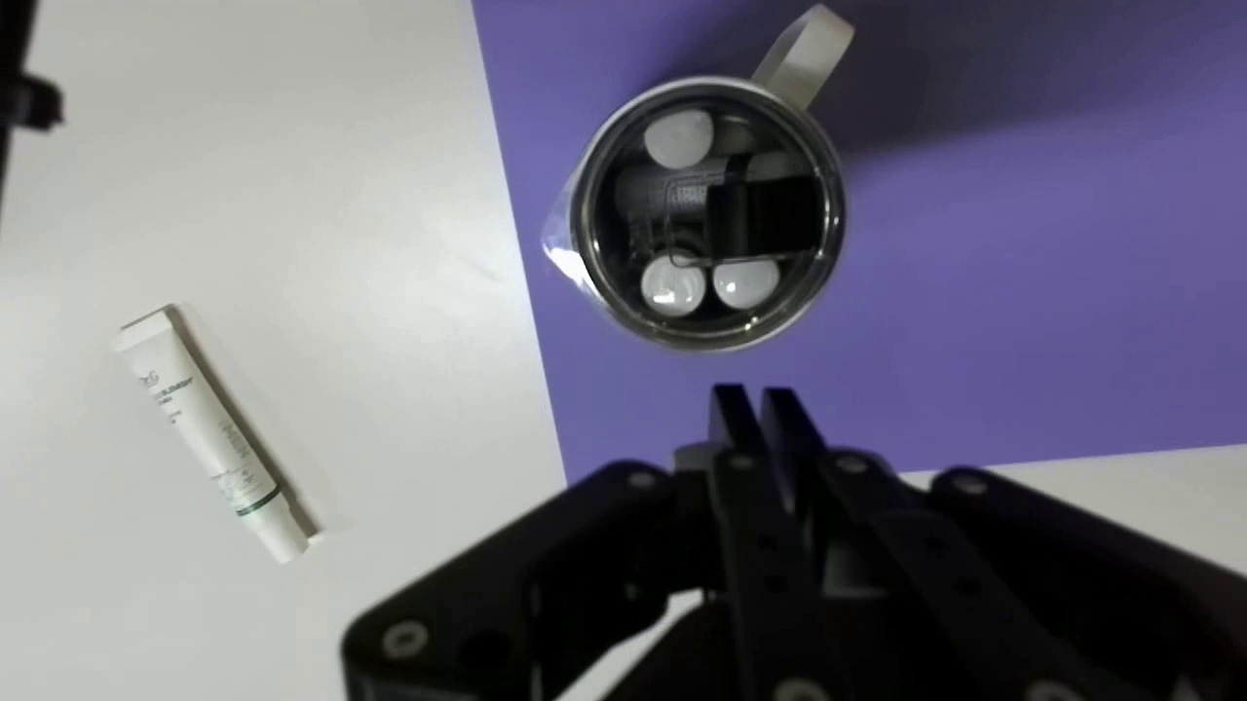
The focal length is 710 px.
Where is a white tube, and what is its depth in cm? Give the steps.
Position in the image: (149, 344)
Edges: (133, 322), (302, 551)
Size in pixels = √((302 − 133)² + (551 − 322)²) = 285 px
Actual size ≈ 14.3 cm
Depth = focal length × actual size ÷ size in pixels = 710 × 14.3 ÷ 285 = 35.6 cm
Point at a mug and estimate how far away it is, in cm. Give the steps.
Position in the image: (751, 176)
Edges: (669, 81), (792, 323)
Size in pixels = √((792 − 669)² + (323 − 81)²) = 271 px
Actual size ≈ 8.3 cm
Depth = focal length × actual size ÷ size in pixels = 710 × 8.3 ÷ 271 = 21.7 cm
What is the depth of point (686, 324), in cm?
23.9
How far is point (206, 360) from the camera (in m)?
0.360
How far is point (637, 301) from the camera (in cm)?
23.5
